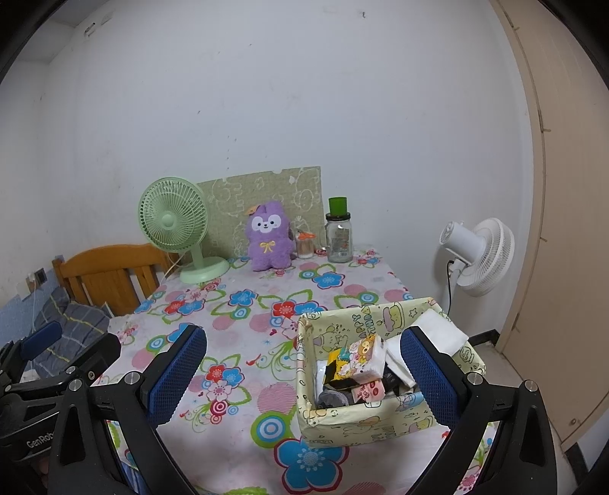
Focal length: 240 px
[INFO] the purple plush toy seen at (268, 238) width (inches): 5.0
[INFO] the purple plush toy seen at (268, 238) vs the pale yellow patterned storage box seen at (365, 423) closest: pale yellow patterned storage box
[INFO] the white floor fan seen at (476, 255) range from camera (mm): 624
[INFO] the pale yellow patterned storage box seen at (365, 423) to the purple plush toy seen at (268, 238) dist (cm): 57.1
